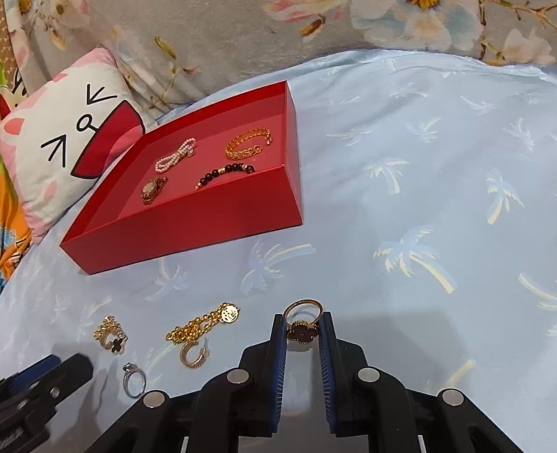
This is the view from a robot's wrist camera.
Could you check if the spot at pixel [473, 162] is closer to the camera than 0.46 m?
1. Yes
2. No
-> 1. Yes
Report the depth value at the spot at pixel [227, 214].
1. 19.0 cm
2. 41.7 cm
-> 1. 19.0 cm
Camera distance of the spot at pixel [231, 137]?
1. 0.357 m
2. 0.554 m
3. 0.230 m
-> 1. 0.357 m
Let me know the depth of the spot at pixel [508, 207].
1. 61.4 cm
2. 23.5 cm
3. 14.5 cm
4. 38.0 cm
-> 3. 14.5 cm
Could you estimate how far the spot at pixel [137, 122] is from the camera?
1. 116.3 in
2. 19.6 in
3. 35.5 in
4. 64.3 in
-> 2. 19.6 in
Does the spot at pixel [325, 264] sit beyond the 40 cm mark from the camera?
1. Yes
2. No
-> 2. No
